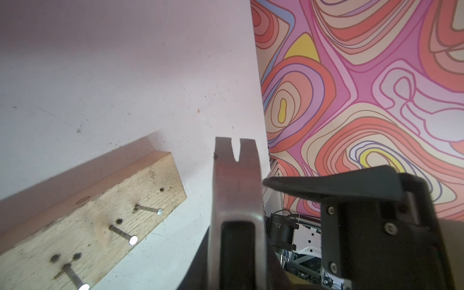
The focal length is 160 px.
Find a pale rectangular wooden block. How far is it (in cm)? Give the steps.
Pixel: (79, 233)
Edge pixels: (72, 196), (111, 268)
Apparent span = sqrt((111 - 72)**2 + (268 - 196)**2) = 82 px
True span ~ 8.5 cm
Distance = focal length * true span / apparent span = 160 * 8.5 / 82 = 16.6 cm
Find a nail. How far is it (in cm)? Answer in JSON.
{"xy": [158, 210], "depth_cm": 21.4}
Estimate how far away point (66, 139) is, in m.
0.174
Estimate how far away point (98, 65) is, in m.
0.195
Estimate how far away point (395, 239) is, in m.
0.104
